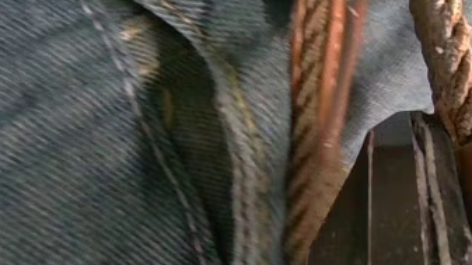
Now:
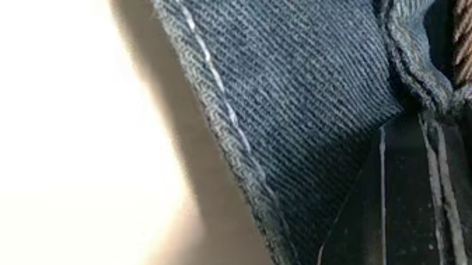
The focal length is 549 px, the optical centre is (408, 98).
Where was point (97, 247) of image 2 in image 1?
out of view
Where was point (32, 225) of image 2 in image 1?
out of view
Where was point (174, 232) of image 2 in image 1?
out of view
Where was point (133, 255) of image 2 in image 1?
out of view
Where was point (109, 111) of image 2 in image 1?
out of view
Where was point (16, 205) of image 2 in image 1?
out of view
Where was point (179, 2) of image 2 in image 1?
out of view
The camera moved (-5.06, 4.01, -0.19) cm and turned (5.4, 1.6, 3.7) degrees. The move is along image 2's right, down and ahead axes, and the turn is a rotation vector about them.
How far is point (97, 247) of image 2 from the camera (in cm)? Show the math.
In image 1: out of view, so can't triangulate
Depth ≈ 7.8 cm
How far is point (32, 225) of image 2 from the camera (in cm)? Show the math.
In image 1: out of view, so can't triangulate
Depth ≈ 7.4 cm
